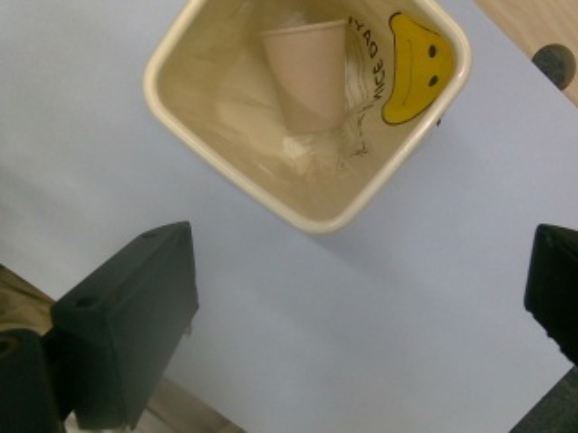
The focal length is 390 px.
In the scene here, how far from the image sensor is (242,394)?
0.444 m

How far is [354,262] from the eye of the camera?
1.345ft

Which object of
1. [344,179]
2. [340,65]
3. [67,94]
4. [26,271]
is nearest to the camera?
[344,179]

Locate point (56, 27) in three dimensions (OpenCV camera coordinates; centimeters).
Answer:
(-21.2, -17.3, 37.9)

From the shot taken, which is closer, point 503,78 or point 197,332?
point 503,78

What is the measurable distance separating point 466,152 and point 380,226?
115mm

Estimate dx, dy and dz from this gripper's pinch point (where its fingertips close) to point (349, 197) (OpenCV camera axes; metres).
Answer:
(0.021, -0.019, 0.147)

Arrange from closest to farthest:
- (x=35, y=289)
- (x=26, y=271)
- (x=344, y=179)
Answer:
(x=344, y=179) → (x=26, y=271) → (x=35, y=289)

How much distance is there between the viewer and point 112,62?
38.2 centimetres

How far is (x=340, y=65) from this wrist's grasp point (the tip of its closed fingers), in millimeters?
254

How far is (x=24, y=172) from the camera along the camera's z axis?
407mm

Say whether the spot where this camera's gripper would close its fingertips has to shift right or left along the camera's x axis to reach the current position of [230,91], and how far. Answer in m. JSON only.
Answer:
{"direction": "left", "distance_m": 0.072}

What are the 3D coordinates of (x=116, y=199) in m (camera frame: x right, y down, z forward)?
(-0.171, -0.017, 0.408)

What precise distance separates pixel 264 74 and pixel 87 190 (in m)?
0.210

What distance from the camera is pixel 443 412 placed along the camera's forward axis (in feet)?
1.429

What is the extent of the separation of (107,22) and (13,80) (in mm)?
105

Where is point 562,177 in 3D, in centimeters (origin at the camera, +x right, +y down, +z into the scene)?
(28.5, -4.0, 38.2)

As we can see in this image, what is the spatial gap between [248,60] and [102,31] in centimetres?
13.8

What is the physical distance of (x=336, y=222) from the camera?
0.248 m

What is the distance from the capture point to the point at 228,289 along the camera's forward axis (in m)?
0.422

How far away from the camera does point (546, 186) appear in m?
0.385

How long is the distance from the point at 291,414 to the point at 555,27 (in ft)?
1.639

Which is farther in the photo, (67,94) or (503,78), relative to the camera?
(67,94)

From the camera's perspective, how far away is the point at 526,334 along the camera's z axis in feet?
1.362

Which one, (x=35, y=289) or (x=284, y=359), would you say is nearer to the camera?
(x=284, y=359)

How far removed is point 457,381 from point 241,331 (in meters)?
0.251

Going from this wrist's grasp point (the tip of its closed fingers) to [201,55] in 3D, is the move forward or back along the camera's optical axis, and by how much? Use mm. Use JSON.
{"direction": "forward", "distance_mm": 178}
